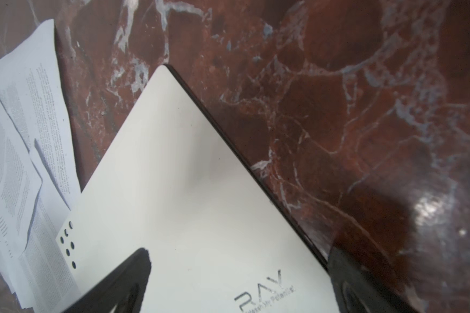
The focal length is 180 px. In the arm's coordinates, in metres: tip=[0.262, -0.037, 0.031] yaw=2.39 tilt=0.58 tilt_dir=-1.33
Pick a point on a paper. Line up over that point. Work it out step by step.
Paper: at (24, 75)
Where the gripper would land: (252, 234)
Error right in the picture ≈ -0.323 m
Error up in the picture ≈ 0.123 m
Picture right, in the arm's axes = (cos(yaw), sin(yaw)) = (cos(2.39), sin(2.39)) = (-0.731, 0.683)
Picture up, in the arm's axes = (-sin(yaw), cos(yaw)) = (-0.683, -0.731)
Move = error right × picture right + error up × picture up = -0.323 × (-0.731, 0.683) + 0.123 × (-0.683, -0.731) = (0.152, -0.311) m
New position = tip + move = (0.262, -0.037) + (0.152, -0.311) = (0.414, -0.348) m
Length of the move = √(0.152² + (-0.311)²) = 0.346 m
Already lined up (within 0.02 m)? 0.346 ≥ 0.02, so no
